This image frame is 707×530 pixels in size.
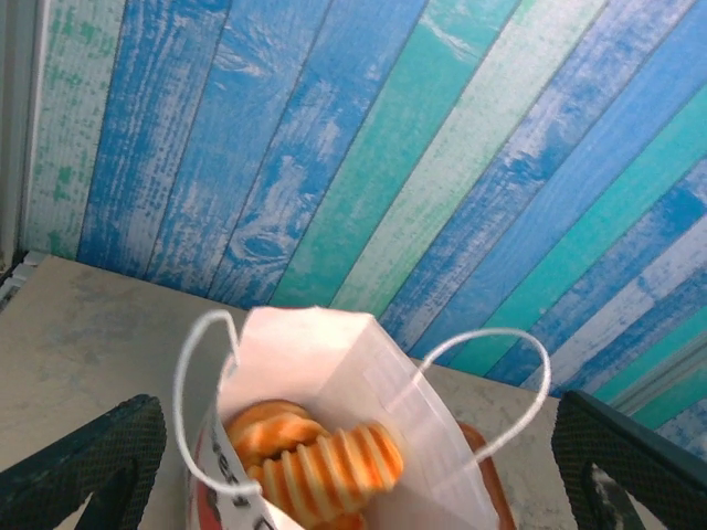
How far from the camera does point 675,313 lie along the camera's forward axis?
0.830 m

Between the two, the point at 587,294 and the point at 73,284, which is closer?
the point at 73,284

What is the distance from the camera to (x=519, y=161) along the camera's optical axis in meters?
0.607

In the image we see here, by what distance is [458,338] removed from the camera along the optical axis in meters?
0.805

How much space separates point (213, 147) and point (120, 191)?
14.1 centimetres

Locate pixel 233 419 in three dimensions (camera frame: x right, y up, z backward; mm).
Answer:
(-120, -151, -423)

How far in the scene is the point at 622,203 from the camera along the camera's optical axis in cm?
66.6

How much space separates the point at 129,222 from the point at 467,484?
1.759ft

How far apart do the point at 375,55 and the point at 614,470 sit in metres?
0.515

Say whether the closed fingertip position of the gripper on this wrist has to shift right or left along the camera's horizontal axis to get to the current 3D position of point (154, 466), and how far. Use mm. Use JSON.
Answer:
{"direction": "left", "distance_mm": 44}

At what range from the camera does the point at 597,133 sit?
59.1cm

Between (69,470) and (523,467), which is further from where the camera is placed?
(523,467)

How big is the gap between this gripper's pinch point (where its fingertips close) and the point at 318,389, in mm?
369

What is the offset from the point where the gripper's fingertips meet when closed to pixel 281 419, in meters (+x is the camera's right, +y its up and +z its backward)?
(-0.068, -0.106, -0.295)

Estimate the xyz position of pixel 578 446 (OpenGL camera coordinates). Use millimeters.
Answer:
(44, -36, -85)

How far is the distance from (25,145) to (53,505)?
584mm

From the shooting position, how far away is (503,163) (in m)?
0.607

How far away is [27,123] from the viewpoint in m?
0.489

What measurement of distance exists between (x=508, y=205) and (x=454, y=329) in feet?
0.853

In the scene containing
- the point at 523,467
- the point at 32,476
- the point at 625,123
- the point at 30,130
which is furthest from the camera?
the point at 523,467

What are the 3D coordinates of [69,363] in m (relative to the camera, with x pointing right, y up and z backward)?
(-0.330, -0.113, -0.491)

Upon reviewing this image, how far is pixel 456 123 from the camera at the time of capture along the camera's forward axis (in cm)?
56.4

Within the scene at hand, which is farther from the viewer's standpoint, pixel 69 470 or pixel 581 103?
pixel 581 103

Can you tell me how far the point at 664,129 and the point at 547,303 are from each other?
0.329 meters

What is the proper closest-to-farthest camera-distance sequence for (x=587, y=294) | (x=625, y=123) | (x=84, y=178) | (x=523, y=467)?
(x=84, y=178), (x=625, y=123), (x=523, y=467), (x=587, y=294)

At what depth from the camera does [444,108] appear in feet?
1.809

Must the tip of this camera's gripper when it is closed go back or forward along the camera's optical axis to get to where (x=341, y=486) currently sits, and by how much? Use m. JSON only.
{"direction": "forward", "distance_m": 0.239}
